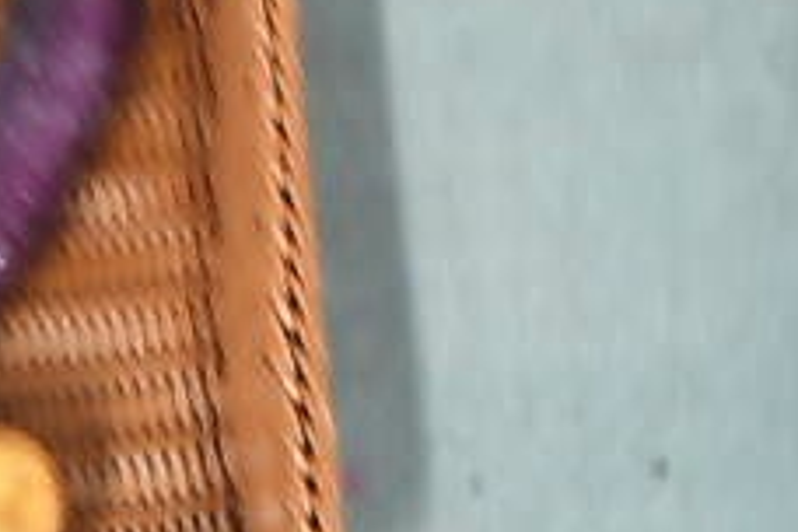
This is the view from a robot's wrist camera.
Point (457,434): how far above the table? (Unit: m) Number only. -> 0.000
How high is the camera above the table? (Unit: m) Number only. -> 0.465
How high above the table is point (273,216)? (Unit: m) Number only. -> 0.066
